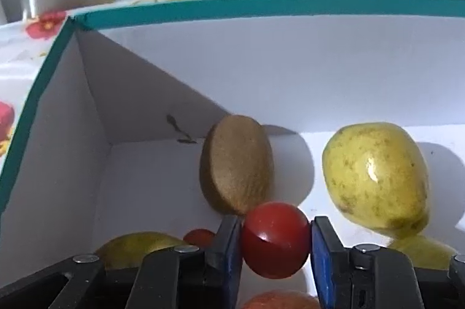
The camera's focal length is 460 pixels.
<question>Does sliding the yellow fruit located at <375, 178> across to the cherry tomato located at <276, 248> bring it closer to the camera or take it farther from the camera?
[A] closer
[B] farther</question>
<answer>[A] closer</answer>
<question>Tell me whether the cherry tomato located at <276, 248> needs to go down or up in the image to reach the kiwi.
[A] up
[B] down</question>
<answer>[A] up</answer>
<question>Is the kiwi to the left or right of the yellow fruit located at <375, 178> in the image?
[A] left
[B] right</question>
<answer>[A] left</answer>
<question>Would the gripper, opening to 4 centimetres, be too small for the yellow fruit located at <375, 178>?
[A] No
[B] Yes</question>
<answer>[B] Yes</answer>
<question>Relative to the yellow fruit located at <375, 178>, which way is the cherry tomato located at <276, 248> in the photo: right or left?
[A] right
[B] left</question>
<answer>[B] left</answer>
